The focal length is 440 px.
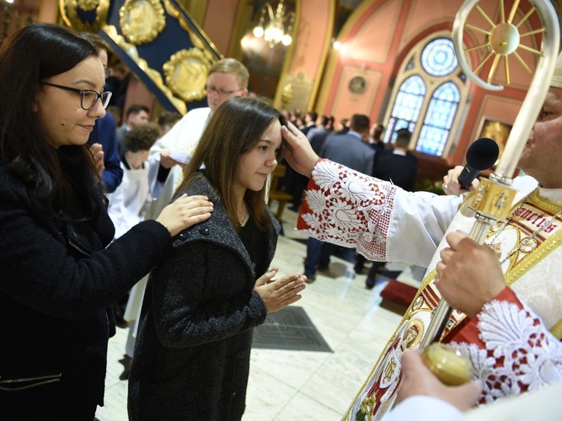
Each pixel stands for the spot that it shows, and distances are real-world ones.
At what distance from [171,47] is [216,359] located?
3.37m

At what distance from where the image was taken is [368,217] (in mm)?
1749

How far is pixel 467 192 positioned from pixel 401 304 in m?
3.67

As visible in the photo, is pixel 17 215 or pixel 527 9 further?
pixel 527 9

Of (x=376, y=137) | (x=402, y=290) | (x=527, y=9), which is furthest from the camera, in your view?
(x=527, y=9)

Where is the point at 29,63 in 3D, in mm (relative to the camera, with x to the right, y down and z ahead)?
(-705, -411, 1199)

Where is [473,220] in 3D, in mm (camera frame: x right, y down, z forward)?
(657, 33, 1511)

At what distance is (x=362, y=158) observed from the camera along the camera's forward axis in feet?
20.5

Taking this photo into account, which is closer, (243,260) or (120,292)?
(120,292)

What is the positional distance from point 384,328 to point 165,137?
304 centimetres

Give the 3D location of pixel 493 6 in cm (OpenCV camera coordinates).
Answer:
(552, -531, 1149)

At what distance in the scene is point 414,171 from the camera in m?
6.71

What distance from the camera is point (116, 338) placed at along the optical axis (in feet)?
10.8

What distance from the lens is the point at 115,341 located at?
10.7ft

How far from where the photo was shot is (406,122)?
45.7 ft

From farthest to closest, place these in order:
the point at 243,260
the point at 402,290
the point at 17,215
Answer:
the point at 402,290, the point at 243,260, the point at 17,215

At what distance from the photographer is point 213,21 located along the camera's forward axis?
8.40 m

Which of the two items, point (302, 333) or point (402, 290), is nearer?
point (302, 333)

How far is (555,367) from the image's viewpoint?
964mm

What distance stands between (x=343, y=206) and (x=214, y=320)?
0.68 m

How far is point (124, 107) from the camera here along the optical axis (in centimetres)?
863

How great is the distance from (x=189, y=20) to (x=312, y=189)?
2953mm

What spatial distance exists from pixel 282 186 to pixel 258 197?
28.8 ft
